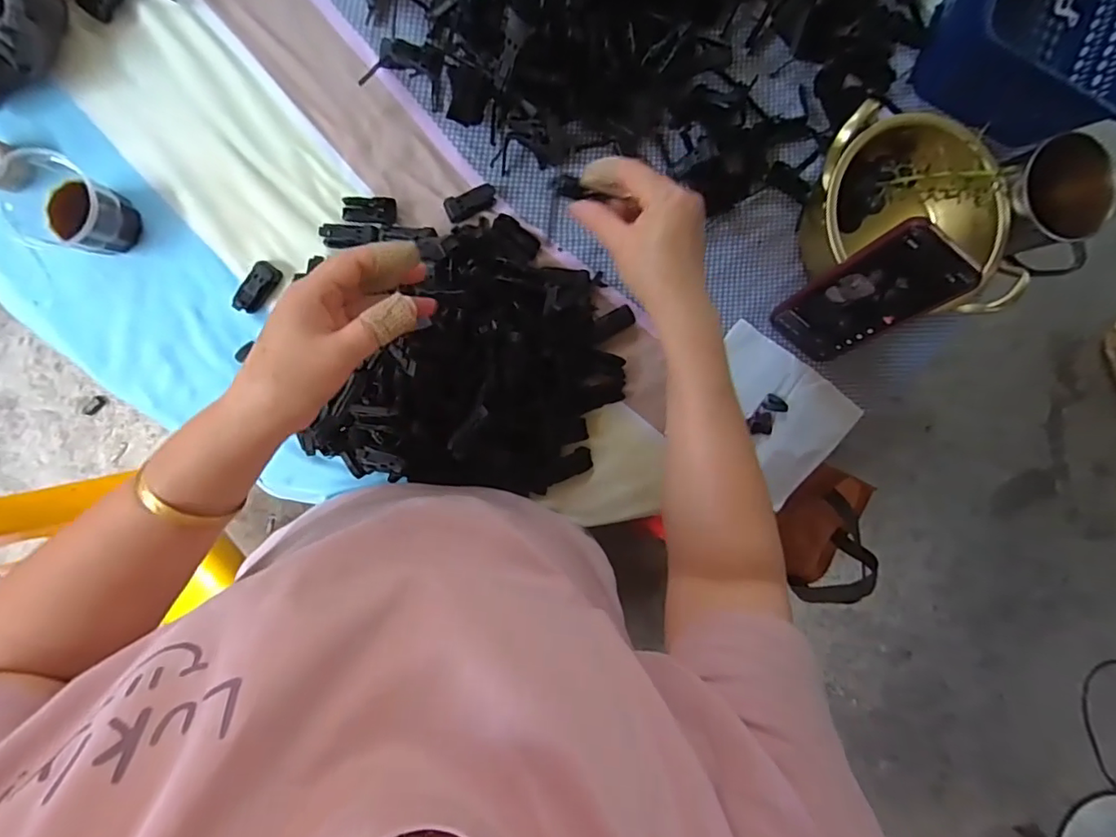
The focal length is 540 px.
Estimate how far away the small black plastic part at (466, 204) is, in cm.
49.3
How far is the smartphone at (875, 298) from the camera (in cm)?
47.3
